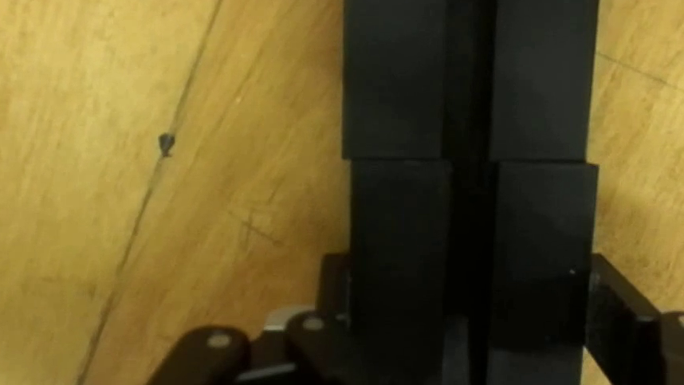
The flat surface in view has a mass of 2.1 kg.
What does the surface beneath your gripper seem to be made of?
It seems to be made of wood with a yellowish-brown grain.
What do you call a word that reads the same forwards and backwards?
A palindrome
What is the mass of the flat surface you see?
2.1 kg
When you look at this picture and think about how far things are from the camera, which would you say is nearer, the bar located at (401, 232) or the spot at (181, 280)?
The bar located at (401, 232).
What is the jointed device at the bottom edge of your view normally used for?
It looks like a gripper, which is normally used for grasping and holding objects.
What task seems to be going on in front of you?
It isn't clear, but the gripper seems to be positioned over a flat surface with black blocky pieces in front of it.
